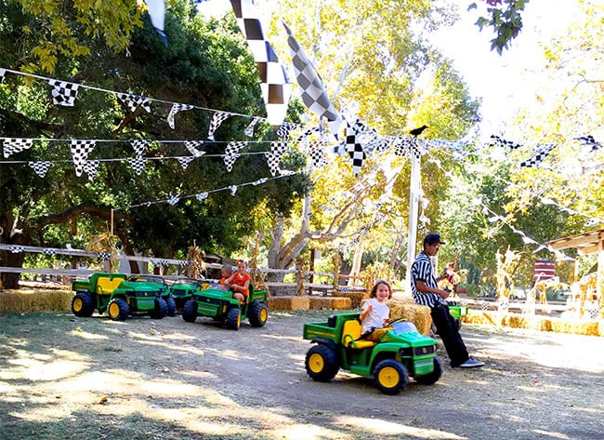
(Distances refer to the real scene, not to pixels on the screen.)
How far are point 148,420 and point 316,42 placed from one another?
19.4 meters

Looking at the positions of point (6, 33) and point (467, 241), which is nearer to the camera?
point (6, 33)

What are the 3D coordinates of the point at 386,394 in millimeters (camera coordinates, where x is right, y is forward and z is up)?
(784, 6250, -1628)

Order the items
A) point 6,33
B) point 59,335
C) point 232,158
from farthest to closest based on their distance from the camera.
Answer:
point 232,158
point 6,33
point 59,335

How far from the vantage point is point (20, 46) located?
37.3 feet

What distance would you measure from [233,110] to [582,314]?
1043 cm

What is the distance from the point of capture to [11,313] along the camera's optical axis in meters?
11.5

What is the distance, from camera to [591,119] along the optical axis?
15.9 meters

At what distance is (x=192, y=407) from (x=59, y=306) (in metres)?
8.27

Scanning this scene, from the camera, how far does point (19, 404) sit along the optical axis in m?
4.86

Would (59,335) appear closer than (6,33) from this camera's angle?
Yes

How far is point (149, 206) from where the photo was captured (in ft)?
63.9

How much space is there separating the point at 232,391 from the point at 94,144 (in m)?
6.98

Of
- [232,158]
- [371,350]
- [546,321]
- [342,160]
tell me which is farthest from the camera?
[342,160]

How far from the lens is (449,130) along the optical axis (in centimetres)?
2608

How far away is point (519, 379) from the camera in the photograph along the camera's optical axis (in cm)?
781

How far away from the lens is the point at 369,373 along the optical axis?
657 cm

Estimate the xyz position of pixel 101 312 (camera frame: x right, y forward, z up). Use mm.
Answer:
(-3409, 11414, -1566)

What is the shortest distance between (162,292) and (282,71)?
6.98 meters

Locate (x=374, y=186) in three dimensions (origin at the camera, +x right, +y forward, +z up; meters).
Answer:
(2.98, 27.38, 1.37)

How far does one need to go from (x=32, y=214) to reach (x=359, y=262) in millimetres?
15289

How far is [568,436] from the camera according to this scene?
496cm

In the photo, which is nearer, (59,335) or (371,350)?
(371,350)
